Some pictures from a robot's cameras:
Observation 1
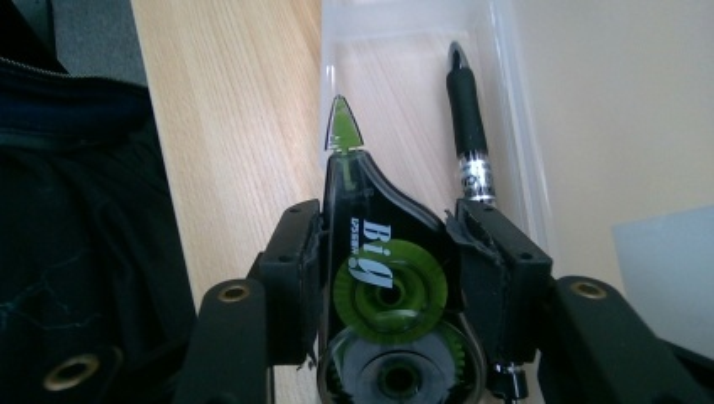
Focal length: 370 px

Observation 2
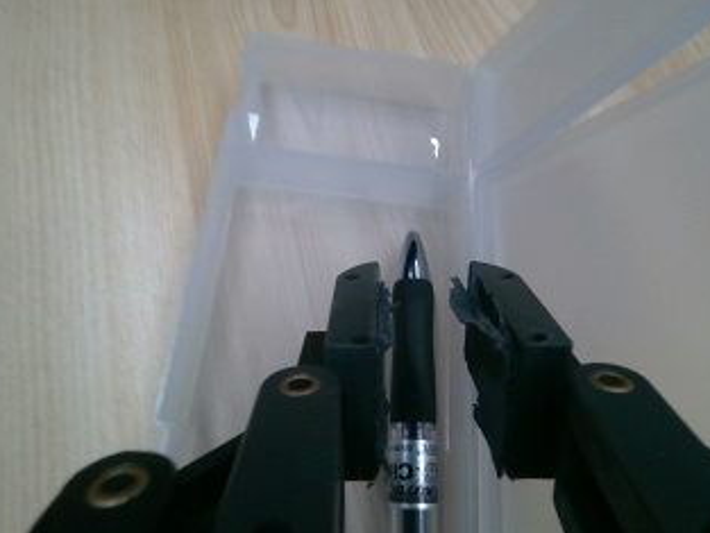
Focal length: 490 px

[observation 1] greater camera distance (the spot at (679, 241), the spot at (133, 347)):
spot at (133, 347)
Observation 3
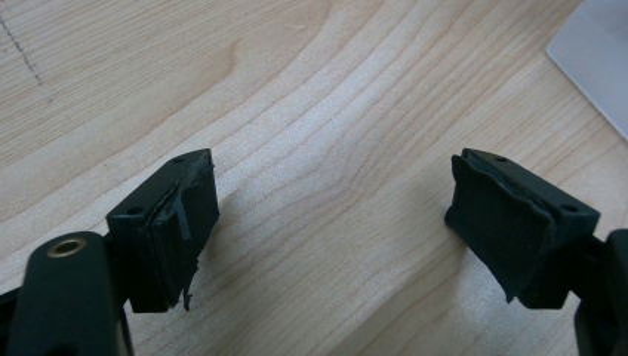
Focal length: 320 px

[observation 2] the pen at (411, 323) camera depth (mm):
108
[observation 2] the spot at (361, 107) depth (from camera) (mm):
171
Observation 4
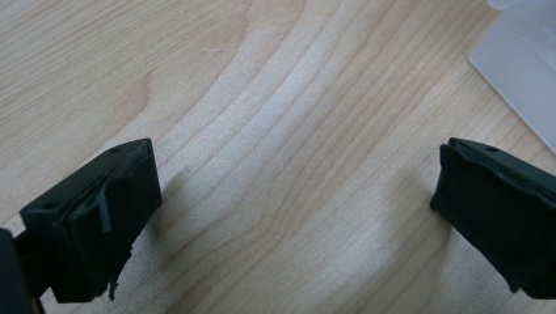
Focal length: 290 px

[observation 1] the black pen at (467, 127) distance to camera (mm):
144
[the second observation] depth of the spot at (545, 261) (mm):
152
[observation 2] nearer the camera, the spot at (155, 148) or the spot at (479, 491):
spot at (479, 491)
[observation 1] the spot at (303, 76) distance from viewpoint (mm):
172
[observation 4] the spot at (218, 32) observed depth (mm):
123
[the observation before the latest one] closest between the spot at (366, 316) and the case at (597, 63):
spot at (366, 316)
